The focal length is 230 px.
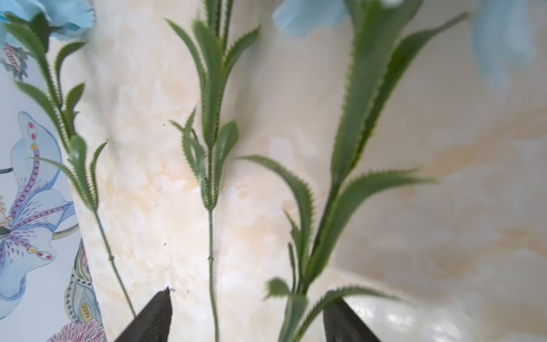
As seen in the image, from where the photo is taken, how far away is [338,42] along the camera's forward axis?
90 mm

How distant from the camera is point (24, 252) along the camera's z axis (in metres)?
0.235

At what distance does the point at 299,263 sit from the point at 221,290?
2.69 inches

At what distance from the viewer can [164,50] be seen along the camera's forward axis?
0.424ft

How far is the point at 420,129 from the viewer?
0.279ft

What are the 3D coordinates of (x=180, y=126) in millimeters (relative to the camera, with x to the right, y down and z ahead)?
(-57, -25, 136)

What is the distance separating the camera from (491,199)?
0.267 feet

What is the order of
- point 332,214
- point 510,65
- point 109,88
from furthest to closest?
point 109,88 > point 332,214 > point 510,65

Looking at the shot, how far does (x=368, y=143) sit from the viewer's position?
9.3 cm

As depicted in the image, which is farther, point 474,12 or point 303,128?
point 303,128

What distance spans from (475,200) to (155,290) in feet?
0.698

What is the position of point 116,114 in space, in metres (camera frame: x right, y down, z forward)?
(-0.118, -0.039, 0.162)

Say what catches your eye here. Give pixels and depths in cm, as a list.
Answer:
- sky-blue frilly fabric carnations [19, 3]: 11.5 cm
- cream marble-patterned tabletop [458, 223]: 8.6 cm

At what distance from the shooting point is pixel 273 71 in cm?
10.3

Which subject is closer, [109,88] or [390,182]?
[390,182]

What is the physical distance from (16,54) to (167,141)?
0.841 ft

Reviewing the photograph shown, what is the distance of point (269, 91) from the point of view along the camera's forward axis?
105mm

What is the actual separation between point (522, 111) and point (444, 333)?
7.6cm
